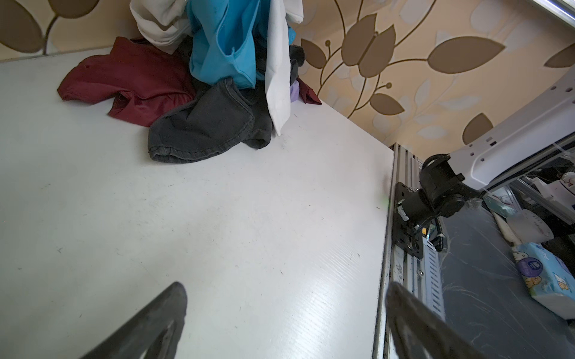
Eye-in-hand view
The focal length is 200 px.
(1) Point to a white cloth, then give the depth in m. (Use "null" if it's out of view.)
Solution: [278, 78], 0.383 m
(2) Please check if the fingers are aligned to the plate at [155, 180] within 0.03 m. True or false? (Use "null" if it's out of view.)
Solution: null
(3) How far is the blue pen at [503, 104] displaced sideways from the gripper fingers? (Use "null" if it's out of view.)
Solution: null
